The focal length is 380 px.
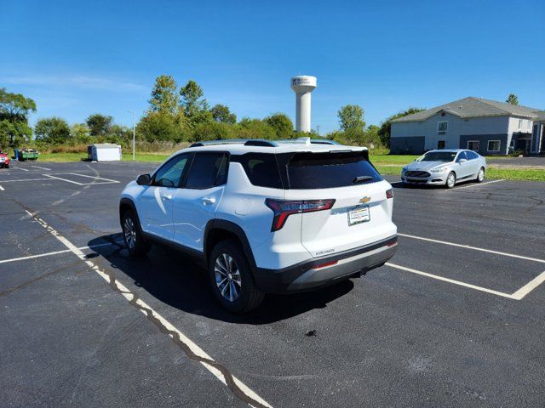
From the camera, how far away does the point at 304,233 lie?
3.54m

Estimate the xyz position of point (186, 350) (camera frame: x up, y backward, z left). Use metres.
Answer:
(-1.30, -3.40, 0.76)

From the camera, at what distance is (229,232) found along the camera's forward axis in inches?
159

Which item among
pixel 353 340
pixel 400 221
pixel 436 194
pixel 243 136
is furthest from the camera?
pixel 243 136

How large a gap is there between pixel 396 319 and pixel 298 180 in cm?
178

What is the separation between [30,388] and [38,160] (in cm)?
5532

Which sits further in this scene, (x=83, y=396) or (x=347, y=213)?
(x=347, y=213)

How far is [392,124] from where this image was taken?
207 ft

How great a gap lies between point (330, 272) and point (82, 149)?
67.5 metres

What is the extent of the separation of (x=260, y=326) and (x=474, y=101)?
211 ft

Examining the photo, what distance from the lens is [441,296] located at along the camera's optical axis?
4.55m

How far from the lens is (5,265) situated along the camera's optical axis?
5.91 metres

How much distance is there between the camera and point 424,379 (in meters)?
2.96

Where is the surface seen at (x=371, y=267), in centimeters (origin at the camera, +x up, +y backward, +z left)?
(-68, -410, -106)

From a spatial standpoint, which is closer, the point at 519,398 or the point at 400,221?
the point at 519,398

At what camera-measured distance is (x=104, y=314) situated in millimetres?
4137

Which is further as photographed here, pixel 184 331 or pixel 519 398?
pixel 184 331

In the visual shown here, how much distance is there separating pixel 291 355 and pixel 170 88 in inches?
3055

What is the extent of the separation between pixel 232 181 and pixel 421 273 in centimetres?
309

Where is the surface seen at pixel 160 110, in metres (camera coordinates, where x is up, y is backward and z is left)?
(18.06, -73.81, 21.49)

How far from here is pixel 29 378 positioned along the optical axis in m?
3.02

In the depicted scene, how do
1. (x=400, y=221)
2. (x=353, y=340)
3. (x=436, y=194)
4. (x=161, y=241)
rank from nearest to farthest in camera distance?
(x=353, y=340), (x=161, y=241), (x=400, y=221), (x=436, y=194)

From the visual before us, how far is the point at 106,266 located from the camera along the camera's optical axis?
229 inches
